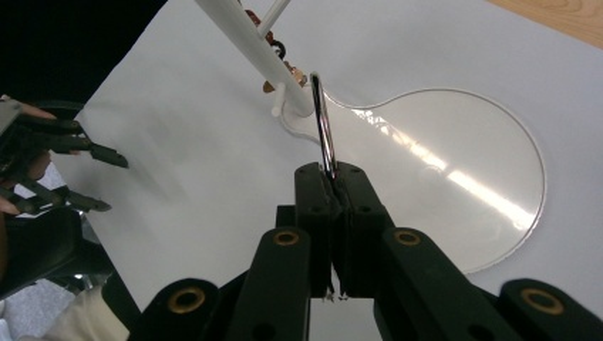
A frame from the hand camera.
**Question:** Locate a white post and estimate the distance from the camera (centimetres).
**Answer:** (x=242, y=33), 20.6 centimeters

